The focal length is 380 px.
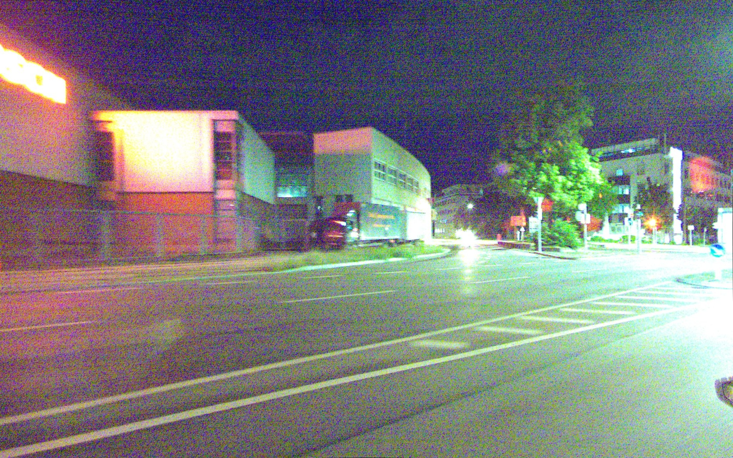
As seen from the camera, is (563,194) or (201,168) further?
(563,194)

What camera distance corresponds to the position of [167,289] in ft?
28.7

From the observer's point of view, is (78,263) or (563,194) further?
(563,194)

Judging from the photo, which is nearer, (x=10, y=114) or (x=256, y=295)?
(x=256, y=295)

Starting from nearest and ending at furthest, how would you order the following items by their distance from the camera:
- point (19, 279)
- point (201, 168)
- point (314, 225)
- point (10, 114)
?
point (19, 279) → point (10, 114) → point (201, 168) → point (314, 225)

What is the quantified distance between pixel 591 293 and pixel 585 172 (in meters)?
25.6

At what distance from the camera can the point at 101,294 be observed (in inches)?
317

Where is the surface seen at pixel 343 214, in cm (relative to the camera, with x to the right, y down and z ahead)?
(-197, -124, 2826)

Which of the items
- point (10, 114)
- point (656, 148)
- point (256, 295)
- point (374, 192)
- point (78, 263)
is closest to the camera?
point (256, 295)

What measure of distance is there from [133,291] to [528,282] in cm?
1038

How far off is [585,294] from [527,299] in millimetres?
1854

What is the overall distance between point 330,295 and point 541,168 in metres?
29.1

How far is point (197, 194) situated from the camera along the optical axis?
26.3 metres

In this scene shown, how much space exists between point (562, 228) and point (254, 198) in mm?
26932

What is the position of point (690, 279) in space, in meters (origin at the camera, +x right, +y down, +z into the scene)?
(9.59, 1.38, 11.22)

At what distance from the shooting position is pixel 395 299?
819 centimetres

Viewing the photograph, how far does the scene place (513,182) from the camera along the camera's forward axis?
33464 mm

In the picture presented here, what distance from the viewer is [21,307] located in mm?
6602

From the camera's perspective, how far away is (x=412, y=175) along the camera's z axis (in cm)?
5124

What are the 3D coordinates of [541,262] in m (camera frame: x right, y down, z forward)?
(8.23, 1.42, 17.91)

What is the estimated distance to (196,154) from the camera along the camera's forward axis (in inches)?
1032

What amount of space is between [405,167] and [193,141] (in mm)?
27694

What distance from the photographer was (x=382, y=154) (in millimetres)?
40182
